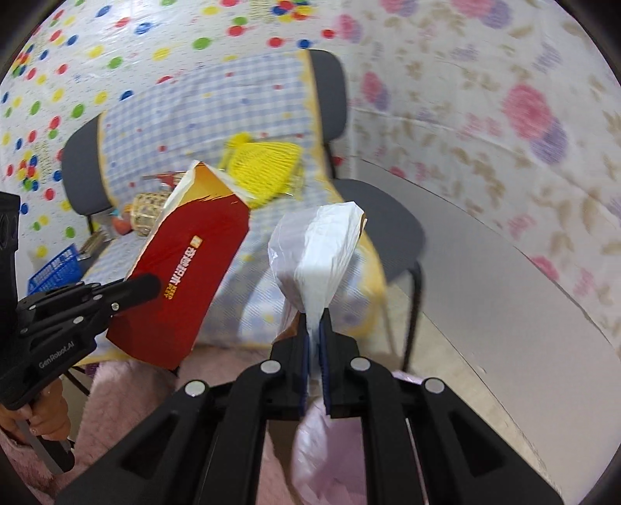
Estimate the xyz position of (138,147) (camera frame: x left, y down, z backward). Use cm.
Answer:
(41.4, -27.6, -41.8)

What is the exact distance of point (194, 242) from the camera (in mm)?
167

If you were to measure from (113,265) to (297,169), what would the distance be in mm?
430

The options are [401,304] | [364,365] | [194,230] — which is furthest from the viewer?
[401,304]

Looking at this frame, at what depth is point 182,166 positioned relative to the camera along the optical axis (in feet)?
1.567

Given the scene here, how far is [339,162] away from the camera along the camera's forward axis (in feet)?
2.799

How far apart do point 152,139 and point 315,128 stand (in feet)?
1.288

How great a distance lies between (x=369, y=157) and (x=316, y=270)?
75.3cm

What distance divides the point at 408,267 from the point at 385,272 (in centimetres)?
3.8

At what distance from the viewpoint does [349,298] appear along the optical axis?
0.274 meters

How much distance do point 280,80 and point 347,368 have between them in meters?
0.587

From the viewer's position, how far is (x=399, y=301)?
2.670 feet

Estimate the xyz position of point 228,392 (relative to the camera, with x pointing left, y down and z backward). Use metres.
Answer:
(0.027, 0.044, -0.069)

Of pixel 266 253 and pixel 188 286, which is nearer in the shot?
pixel 188 286

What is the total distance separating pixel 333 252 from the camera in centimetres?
13.6

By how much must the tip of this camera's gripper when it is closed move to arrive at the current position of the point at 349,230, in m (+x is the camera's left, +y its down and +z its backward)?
(-0.023, -0.056, -0.016)

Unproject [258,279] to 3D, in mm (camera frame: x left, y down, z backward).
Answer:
(62, 21, -284)

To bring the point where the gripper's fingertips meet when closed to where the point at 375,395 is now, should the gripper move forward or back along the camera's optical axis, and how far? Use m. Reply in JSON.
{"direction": "back", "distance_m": 0.066}

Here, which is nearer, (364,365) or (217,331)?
(364,365)

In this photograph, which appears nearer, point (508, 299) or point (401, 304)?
point (508, 299)

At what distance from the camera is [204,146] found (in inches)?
18.53

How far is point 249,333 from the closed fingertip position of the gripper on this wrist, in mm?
169

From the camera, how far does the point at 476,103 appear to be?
1.035 ft

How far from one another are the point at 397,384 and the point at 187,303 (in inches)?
6.44

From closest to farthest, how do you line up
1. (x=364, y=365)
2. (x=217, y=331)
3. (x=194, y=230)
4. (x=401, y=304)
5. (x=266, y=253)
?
(x=364, y=365)
(x=194, y=230)
(x=217, y=331)
(x=266, y=253)
(x=401, y=304)

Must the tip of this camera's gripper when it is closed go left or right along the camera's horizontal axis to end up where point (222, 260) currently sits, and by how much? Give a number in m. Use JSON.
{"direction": "left", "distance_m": 0.074}

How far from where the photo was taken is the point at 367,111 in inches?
25.81
